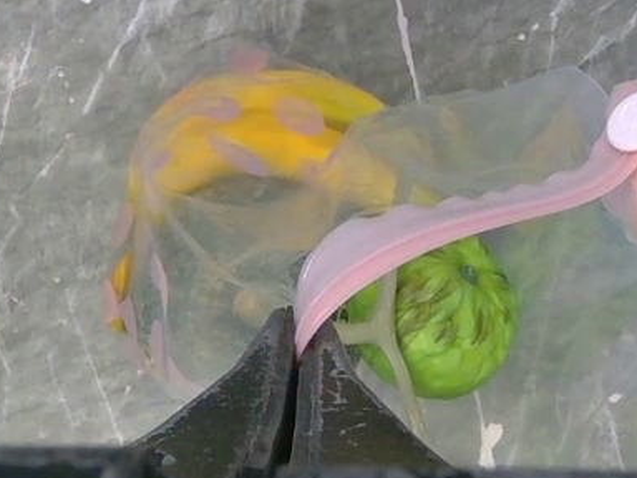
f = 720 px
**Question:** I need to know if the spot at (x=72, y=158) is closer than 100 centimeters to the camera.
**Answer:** Yep.

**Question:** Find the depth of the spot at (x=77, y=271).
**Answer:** About 42.0 centimeters.

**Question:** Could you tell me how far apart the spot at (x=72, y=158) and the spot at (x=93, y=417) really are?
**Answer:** About 15.2 centimeters.

